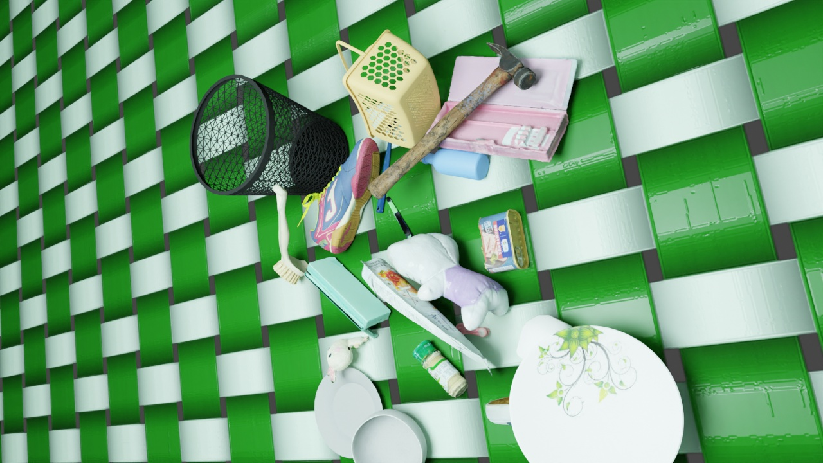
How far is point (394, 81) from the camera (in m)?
0.976
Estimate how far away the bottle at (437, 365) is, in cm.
103.6
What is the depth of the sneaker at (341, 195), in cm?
114.2
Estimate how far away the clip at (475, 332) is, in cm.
101.0
